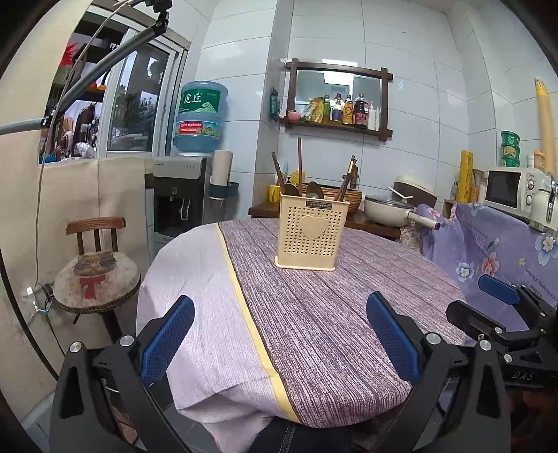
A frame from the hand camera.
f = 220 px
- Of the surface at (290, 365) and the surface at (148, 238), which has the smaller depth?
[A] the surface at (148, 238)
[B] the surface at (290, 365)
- [B] the surface at (290, 365)
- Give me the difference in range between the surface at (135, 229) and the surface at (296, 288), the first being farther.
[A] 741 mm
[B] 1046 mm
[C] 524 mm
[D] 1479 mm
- [C] 524 mm
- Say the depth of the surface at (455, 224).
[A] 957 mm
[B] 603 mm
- [A] 957 mm
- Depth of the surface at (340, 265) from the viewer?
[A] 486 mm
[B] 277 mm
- [A] 486 mm
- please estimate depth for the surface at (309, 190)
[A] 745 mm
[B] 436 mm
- [B] 436 mm
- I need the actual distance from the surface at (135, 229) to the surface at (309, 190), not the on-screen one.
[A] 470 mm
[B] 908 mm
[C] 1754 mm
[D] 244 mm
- [B] 908 mm
